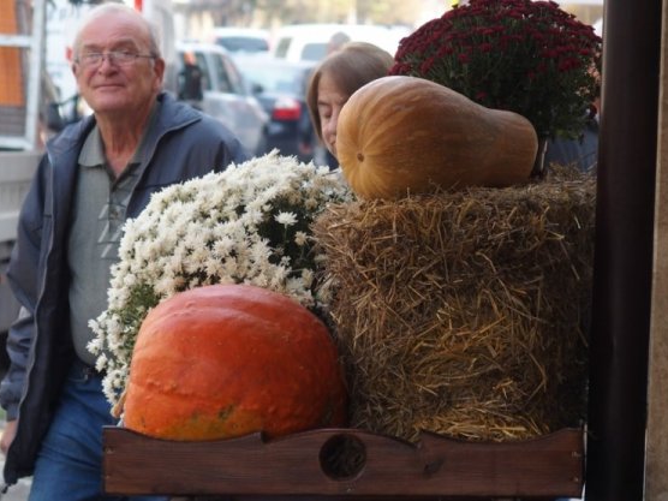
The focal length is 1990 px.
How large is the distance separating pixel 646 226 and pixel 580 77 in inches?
33.2

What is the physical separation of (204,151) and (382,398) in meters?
2.88

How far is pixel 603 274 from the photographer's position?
385 centimetres

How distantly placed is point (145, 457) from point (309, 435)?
308 mm

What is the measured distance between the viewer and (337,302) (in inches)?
166

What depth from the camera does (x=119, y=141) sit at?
692 centimetres

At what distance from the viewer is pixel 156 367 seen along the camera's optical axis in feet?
12.8

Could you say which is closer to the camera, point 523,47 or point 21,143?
point 523,47

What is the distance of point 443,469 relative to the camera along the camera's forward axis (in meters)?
3.63

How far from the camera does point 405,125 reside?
3.92 m

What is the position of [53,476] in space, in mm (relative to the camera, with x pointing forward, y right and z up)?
(6324, -892, -718)

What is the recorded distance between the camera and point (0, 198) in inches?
524

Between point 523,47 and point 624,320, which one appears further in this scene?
point 523,47

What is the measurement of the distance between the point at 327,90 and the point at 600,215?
9.79 ft

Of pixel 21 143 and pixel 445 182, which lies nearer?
pixel 445 182

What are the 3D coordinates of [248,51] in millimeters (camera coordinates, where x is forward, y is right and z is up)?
(47005, -2029, 4711)

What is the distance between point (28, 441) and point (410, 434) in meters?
2.73

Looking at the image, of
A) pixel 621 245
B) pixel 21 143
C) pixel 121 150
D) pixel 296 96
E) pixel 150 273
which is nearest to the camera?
pixel 621 245

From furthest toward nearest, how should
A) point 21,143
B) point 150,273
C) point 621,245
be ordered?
point 21,143 > point 150,273 > point 621,245

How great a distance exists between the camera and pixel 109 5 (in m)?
7.37

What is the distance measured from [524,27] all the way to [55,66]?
15736mm

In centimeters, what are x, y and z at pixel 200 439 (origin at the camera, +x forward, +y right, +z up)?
(378, -25, -36)

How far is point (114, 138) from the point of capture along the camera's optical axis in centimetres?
691
